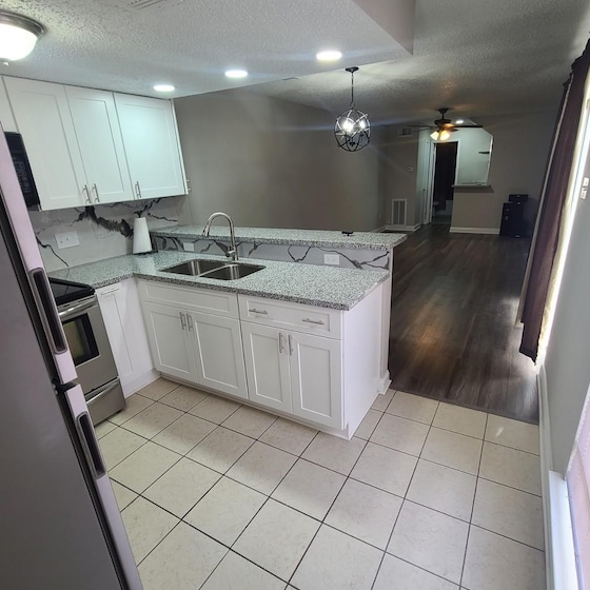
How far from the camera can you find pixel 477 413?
229 centimetres

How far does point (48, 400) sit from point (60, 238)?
226 cm

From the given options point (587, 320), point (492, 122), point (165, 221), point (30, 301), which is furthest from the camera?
point (492, 122)

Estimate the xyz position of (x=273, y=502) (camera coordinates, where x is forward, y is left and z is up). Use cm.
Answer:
(177, 10, -102)

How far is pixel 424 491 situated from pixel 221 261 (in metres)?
2.01

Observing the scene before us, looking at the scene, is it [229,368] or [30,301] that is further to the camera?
[229,368]

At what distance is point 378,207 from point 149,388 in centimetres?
715

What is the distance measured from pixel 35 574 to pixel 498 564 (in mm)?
1590

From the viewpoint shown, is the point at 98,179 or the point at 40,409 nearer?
the point at 40,409

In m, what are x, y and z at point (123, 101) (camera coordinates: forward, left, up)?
(2.69, 1.23, 1.39)

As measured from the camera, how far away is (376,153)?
8.21m

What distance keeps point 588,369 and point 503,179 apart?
7.50 meters

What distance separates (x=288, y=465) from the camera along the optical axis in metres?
1.99

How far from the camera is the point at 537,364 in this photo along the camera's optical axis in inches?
107

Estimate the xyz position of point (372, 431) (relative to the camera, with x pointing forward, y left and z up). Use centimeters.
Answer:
(220, -48, -84)

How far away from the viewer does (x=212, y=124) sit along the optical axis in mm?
3529

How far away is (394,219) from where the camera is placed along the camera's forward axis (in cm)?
911

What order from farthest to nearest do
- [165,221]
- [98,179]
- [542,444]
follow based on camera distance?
1. [165,221]
2. [98,179]
3. [542,444]

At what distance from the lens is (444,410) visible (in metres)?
2.35

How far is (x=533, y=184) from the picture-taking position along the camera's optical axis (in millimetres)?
7190

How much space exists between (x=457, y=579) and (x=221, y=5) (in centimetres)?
237

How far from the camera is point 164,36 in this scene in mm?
1660

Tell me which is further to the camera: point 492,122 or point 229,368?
point 492,122
